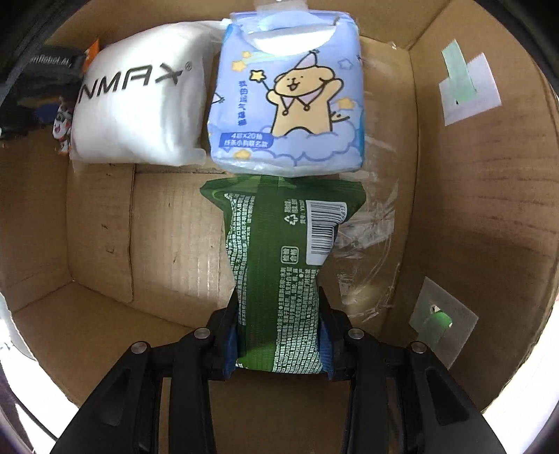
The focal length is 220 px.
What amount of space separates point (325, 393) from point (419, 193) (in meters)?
0.129

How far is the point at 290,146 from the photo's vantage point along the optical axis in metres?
0.080

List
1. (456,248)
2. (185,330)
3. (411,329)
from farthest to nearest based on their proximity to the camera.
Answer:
(185,330)
(411,329)
(456,248)

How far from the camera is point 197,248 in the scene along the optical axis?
13.0 cm

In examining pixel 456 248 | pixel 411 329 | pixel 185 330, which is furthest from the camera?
pixel 185 330

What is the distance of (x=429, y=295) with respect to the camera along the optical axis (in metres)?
0.084

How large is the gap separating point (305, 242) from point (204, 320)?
0.342 ft

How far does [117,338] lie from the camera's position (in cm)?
11.0

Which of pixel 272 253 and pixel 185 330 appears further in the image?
pixel 185 330

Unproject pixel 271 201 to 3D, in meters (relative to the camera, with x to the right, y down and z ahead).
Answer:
(-0.002, -0.014, 0.084)

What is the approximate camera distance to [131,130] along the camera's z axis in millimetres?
80

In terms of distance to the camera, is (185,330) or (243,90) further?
(185,330)

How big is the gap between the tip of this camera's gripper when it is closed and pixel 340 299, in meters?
0.038

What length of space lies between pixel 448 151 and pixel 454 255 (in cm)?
5.0

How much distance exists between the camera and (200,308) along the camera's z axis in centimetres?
13.9

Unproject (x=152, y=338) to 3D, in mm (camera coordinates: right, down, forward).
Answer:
(-89, 72, 123)

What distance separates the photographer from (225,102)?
81 mm

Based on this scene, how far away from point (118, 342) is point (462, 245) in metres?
0.206

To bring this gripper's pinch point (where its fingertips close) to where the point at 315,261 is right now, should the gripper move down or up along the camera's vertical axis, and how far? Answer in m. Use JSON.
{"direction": "up", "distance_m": 0.027}

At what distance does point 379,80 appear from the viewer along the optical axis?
0.307 feet

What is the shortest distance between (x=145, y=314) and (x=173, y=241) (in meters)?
0.074

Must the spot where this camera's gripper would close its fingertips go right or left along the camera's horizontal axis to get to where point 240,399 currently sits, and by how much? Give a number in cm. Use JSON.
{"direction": "left", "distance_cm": 2.1}

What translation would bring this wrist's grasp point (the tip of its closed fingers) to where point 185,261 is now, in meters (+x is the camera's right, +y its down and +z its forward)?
(-0.061, -0.021, 0.003)

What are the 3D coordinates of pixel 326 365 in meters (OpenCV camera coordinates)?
(0.019, 0.050, 0.072)

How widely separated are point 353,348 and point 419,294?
54 mm

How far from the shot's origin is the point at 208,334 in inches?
2.87
